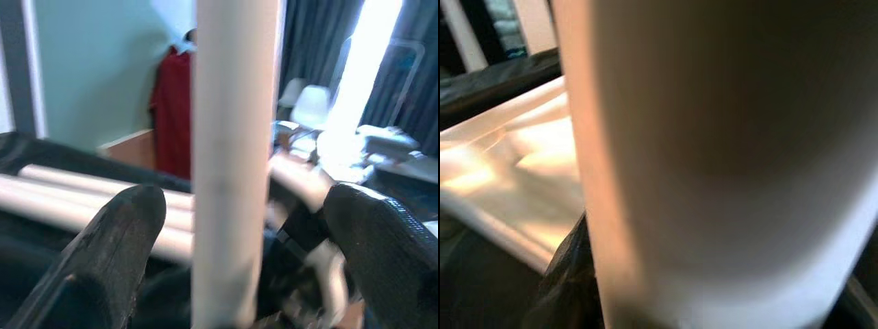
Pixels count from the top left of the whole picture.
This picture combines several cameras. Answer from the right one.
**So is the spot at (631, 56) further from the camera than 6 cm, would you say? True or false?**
False

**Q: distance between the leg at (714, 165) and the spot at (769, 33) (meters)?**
About 0.020 m apart.

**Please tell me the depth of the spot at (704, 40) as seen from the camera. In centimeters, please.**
Somewhere near 3.5 cm.

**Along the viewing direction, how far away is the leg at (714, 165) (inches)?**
Its depth is about 1.7 in.

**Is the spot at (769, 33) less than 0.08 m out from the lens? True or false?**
True

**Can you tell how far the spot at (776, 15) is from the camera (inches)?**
Its depth is about 1.4 in.

